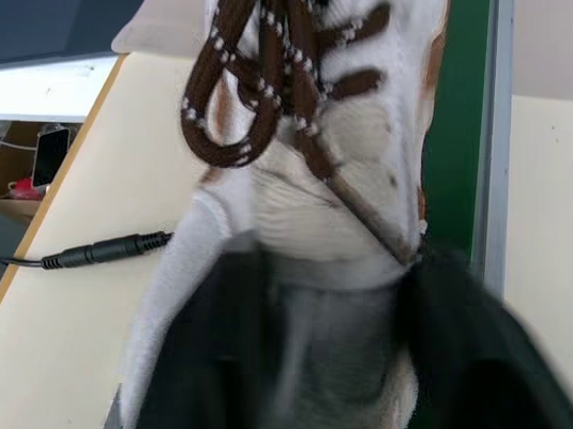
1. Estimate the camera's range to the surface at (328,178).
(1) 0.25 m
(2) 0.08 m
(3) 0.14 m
2
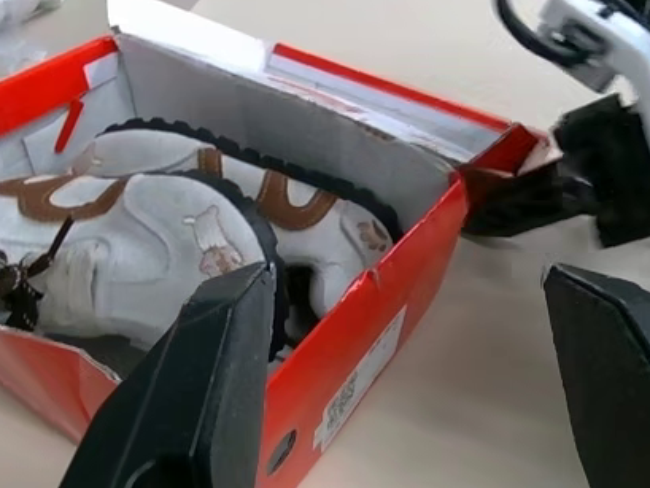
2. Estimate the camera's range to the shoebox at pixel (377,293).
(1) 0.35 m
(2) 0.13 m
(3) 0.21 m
3
